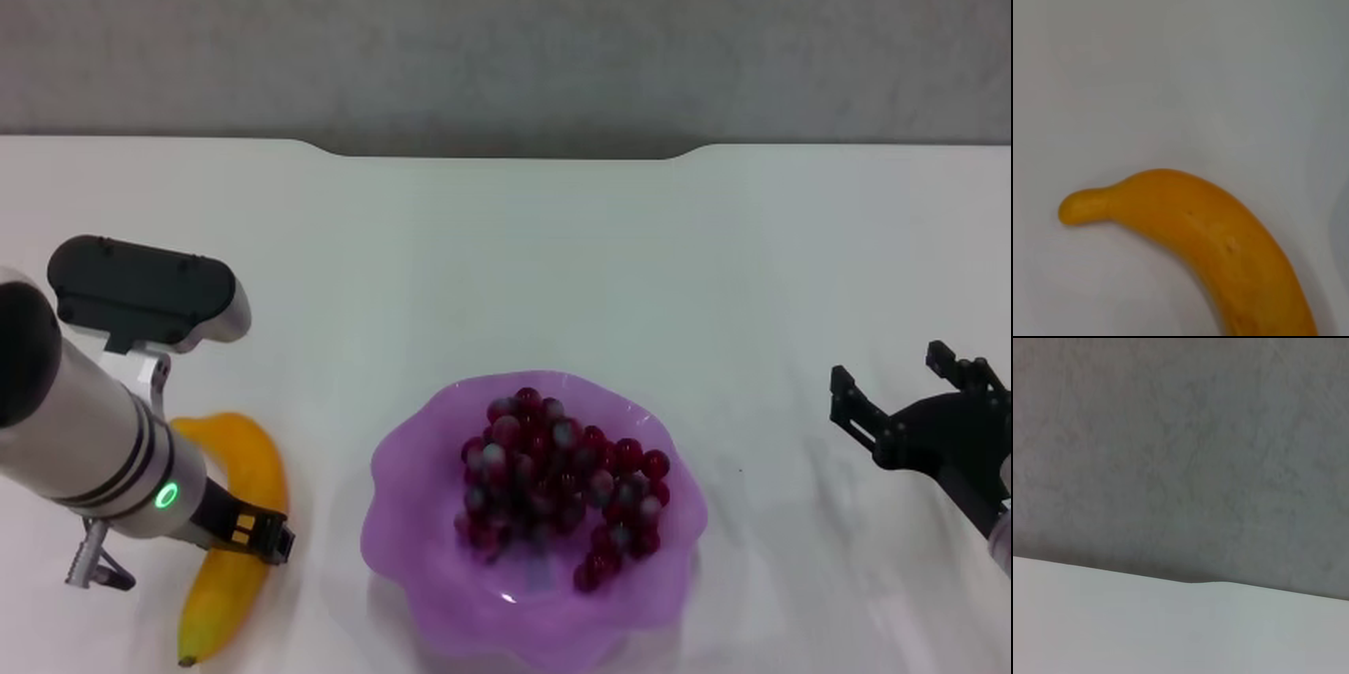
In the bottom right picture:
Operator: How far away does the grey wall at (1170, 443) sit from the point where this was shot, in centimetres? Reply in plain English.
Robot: In camera coordinates, the grey wall at (1170, 443) has a depth of 53.3 centimetres.
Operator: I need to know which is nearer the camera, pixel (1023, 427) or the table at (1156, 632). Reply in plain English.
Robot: Pixel (1023, 427) and the table at (1156, 632) differ in depth, and the closer of them is the table at (1156, 632).
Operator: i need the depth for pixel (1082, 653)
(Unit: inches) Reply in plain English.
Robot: Looking through the camera, pixel (1082, 653) is about 15.2 inches away.
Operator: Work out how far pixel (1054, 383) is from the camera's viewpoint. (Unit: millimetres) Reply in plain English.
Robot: Pixel (1054, 383) has a depth from the camera of 550 millimetres.
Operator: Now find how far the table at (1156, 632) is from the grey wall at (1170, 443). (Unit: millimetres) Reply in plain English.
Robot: In the real scene, the grey wall at (1170, 443) and the table at (1156, 632) are separated by 231 millimetres, point to point.
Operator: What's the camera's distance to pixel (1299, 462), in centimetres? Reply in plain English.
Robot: Pixel (1299, 462) appears at a camera distance of 50.2 centimetres.
